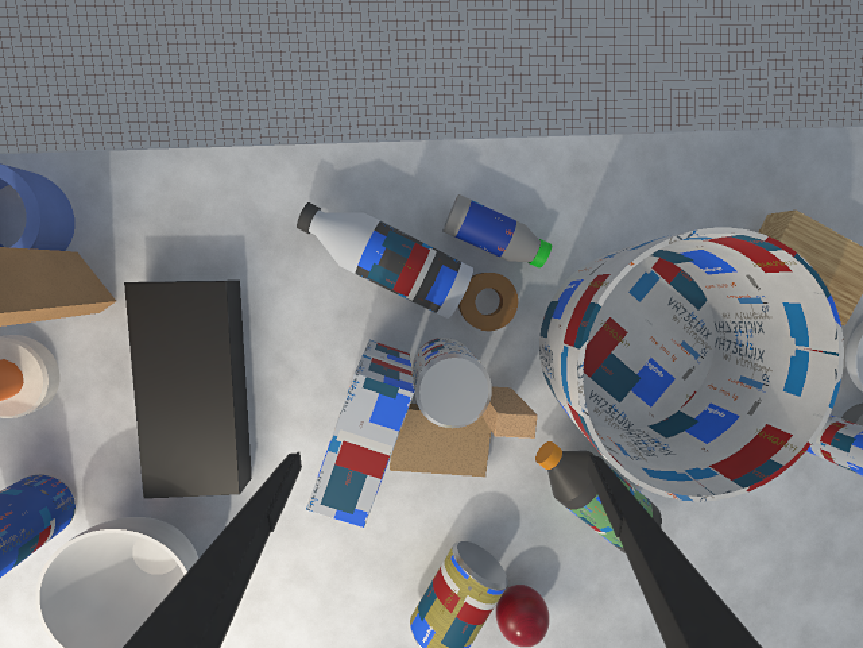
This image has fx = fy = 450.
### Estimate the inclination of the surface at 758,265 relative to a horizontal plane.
about 86°

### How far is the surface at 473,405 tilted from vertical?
about 89°

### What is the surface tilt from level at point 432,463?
about 0°

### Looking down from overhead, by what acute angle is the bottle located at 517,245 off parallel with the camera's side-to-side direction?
about 23°

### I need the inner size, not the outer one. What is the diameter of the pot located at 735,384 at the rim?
about 9.4in

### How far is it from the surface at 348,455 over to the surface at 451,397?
about 4.5in

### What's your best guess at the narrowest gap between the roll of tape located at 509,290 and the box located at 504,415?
about 2.7in

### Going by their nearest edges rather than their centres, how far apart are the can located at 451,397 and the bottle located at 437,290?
about 1.0in

